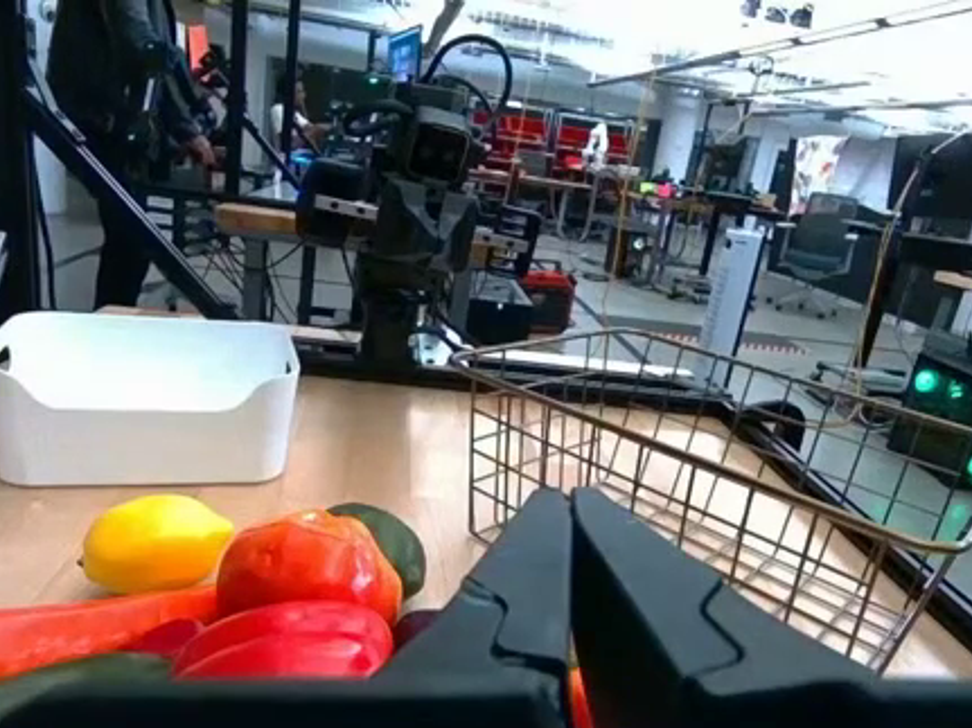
the lemon at (154, 544) L/R = Left.
the lemon at (154, 544) camera range = 360 mm.
